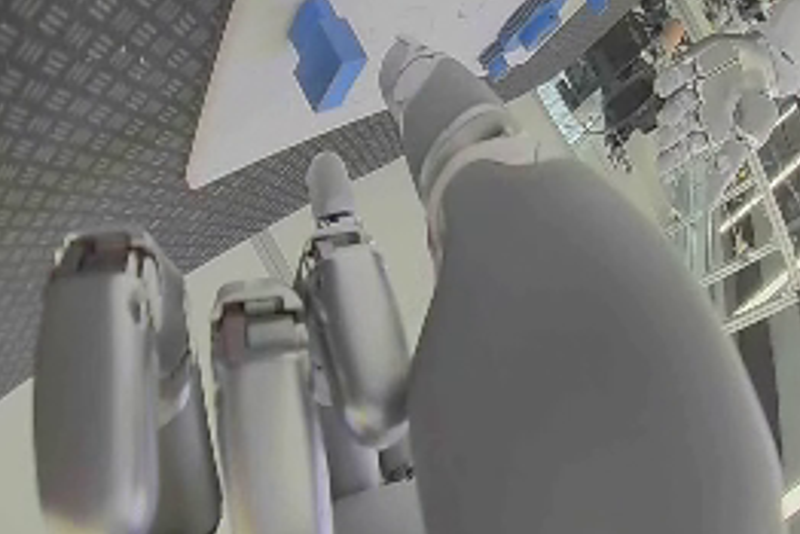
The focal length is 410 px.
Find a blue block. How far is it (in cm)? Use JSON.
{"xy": [328, 50], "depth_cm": 11.9}
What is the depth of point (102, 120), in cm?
9.8
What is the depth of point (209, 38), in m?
0.110
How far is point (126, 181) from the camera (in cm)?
12.8
